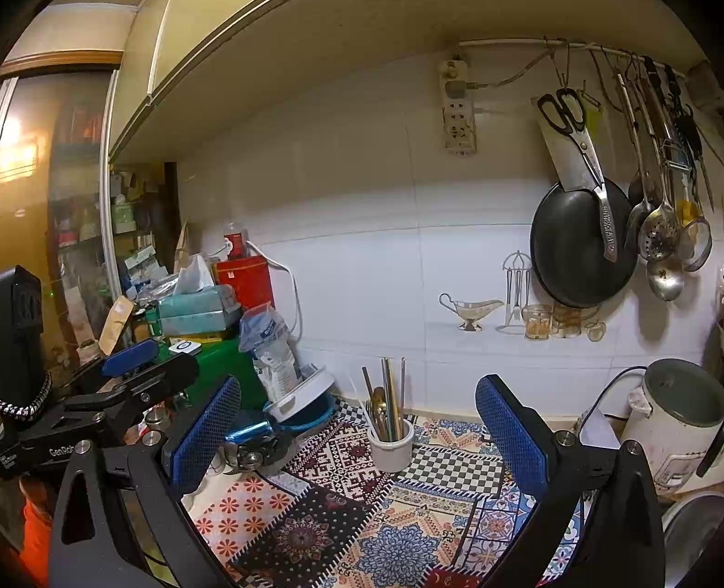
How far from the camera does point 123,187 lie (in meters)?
0.700

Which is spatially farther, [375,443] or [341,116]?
[341,116]

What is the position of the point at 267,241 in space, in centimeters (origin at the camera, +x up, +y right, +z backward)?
(14.3, -25.5, -73.5)

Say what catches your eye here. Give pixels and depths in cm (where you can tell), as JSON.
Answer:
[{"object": "black pan", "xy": [581, 248], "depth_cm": 35.7}, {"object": "white rice cooker", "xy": [678, 423]}]

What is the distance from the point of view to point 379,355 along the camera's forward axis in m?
0.674

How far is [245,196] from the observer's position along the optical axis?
73.0 centimetres

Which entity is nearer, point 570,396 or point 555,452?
point 555,452

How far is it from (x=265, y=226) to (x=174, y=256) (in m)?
0.532

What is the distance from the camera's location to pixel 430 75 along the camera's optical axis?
1.445ft

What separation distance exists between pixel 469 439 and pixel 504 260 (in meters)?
0.403

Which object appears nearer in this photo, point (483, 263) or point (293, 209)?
point (483, 263)

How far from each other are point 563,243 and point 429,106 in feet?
1.189

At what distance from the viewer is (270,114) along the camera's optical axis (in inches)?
24.60

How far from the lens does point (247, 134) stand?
2.213ft

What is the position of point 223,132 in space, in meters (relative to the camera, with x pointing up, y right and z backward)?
(0.510, -0.433, -0.712)

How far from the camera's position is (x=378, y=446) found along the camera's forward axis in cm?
48.4

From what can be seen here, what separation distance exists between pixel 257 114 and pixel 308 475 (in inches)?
36.02

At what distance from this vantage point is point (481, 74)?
39.0cm
